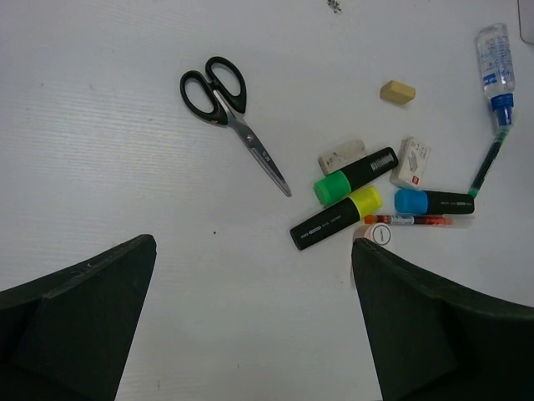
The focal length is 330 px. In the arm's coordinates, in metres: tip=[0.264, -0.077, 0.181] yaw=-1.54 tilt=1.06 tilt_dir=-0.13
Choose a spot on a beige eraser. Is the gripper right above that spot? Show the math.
Beige eraser: pixel (395, 92)
Where the gripper would land: (207, 248)
Offset right in the picture ≈ 0.199 m
Offset up in the picture ≈ 0.175 m
Picture right, in the arm's axes = (cos(yaw), sin(yaw)) = (cos(-1.54), sin(-1.54)) = (0.031, -1.000)
Picture up, in the arm's axes = (-sin(yaw), cos(yaw)) = (1.000, 0.031)
Move = offset right * picture right + offset up * picture up = 0.199 * (0.031, -1.000) + 0.175 * (1.000, 0.031) = (0.181, -0.194) m
Goal = tip + move = (0.264, -0.077) + (0.181, -0.194) = (0.445, -0.271) m
Length of the move = sqrt(0.181^2 + (-0.194)^2) = 0.265 m
Lined up (within 0.02 m)? 0.265 >= 0.02, so no
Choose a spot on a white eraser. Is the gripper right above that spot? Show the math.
White eraser: pixel (406, 175)
Where the gripper would land: (207, 248)
Offset right in the picture ≈ 0.213 m
Offset up in the picture ≈ 0.081 m
Picture right, in the arm's axes = (cos(yaw), sin(yaw)) = (cos(-1.54), sin(-1.54)) = (0.031, -1.000)
Picture up, in the arm's axes = (-sin(yaw), cos(yaw)) = (1.000, 0.031)
Move = offset right * picture right + offset up * picture up = 0.213 * (0.031, -1.000) + 0.081 * (1.000, 0.031) = (0.088, -0.210) m
Goal = tip + move = (0.264, -0.077) + (0.088, -0.210) = (0.352, -0.287) m
Length of the move = sqrt(0.088^2 + (-0.210)^2) = 0.228 m
Lined up (within 0.02 m)? 0.228 >= 0.02, so no
